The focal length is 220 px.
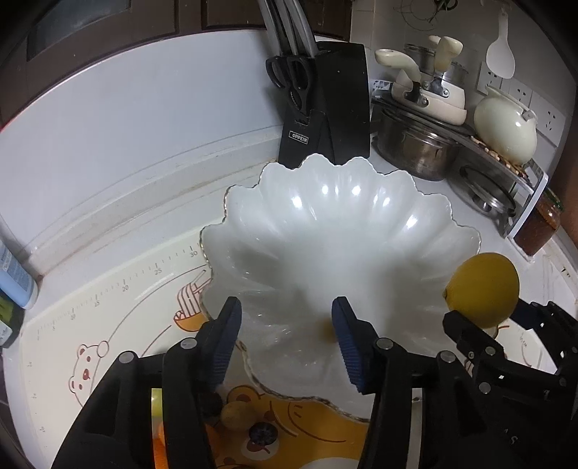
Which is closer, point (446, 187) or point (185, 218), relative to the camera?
point (185, 218)

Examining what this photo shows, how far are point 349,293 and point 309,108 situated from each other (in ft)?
0.824

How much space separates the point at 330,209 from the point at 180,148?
0.242 metres

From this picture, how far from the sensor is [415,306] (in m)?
0.198

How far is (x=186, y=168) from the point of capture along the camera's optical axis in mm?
308

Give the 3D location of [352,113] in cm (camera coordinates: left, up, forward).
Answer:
(-10.1, 20.3, 28.9)

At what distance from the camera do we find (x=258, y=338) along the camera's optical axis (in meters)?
0.150

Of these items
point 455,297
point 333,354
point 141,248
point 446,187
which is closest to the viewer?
point 455,297

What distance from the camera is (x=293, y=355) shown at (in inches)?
6.02

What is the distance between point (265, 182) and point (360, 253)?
138mm

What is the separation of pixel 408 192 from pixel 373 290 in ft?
0.457

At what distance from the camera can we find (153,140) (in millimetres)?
254

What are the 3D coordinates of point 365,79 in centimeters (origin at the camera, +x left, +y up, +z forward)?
(-12.1, 25.4, 25.5)

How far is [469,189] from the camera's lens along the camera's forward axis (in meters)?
0.391

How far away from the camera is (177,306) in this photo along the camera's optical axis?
203 mm

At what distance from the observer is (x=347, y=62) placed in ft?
0.717

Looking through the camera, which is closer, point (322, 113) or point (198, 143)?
point (322, 113)
